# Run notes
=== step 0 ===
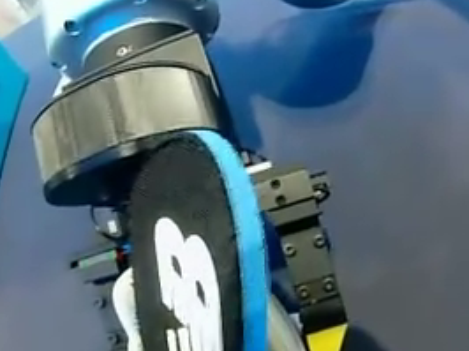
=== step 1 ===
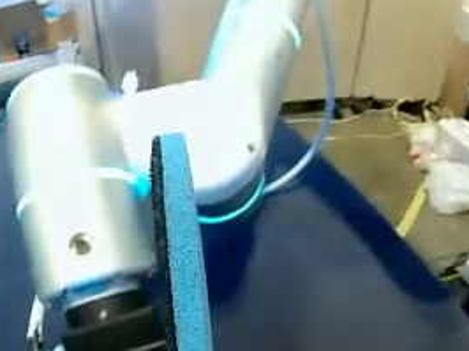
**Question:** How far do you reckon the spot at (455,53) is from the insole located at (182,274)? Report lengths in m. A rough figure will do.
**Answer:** 3.01

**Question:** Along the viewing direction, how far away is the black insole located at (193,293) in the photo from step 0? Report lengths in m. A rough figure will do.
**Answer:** 0.08

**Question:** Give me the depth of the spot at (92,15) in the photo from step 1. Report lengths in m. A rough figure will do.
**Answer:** 1.70

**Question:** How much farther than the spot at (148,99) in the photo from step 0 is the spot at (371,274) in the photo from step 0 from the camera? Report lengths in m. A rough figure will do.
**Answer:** 0.11

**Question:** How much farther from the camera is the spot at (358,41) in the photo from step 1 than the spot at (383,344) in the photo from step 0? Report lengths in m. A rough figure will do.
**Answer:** 2.07

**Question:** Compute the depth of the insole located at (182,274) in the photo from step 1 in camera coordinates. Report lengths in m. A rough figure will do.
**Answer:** 0.09

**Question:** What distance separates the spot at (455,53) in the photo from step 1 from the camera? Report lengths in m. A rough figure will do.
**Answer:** 2.38

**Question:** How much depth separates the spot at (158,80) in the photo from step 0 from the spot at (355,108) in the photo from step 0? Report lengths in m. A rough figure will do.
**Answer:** 0.19

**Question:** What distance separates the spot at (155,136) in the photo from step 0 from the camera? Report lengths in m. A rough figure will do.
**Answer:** 0.10

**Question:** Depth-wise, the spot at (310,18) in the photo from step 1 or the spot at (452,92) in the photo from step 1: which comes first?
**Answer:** spot at (310,18) in the photo from step 1

